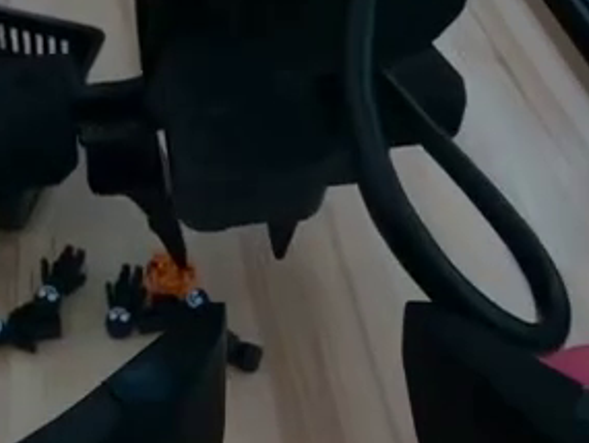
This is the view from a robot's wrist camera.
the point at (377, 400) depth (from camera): 30.2 cm
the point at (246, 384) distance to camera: 29.5 cm
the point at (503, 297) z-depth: 34.9 cm
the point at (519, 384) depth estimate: 7.7 cm
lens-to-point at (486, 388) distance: 7.7 cm
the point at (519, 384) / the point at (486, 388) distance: 0.4 cm
